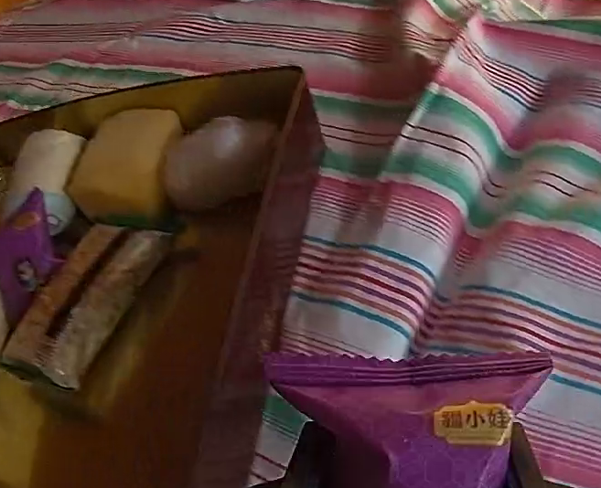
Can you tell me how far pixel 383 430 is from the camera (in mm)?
94

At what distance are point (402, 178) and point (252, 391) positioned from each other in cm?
12.8

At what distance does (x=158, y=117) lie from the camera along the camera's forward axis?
326 millimetres

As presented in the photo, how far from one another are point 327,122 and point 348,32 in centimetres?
11.1

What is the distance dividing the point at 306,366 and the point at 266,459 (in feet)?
0.38

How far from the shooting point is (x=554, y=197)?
0.25m

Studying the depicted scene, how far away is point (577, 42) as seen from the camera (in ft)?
1.07

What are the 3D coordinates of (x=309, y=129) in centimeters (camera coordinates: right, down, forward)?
(0.4, -5.8, 28.4)

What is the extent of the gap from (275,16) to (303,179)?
0.24 m

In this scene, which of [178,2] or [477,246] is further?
[178,2]

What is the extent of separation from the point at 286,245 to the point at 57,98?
33.7cm

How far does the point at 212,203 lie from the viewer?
295 millimetres

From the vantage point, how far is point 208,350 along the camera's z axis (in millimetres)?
253

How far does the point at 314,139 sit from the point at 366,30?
0.507ft

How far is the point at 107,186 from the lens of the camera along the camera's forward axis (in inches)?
11.79

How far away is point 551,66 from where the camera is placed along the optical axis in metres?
0.34

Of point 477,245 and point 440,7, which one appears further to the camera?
point 440,7

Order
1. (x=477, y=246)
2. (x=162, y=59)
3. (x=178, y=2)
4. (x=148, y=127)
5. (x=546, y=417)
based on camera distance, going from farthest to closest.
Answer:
(x=178, y=2) > (x=162, y=59) > (x=148, y=127) > (x=477, y=246) > (x=546, y=417)

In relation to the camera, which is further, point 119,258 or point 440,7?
point 440,7

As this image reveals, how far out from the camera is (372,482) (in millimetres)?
91

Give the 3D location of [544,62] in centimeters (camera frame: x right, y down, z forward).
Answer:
(15.8, -12.6, 33.8)

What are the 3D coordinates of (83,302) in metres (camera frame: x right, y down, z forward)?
(-0.105, 0.026, 0.254)

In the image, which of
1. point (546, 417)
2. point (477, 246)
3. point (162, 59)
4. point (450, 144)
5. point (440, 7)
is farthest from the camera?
point (162, 59)
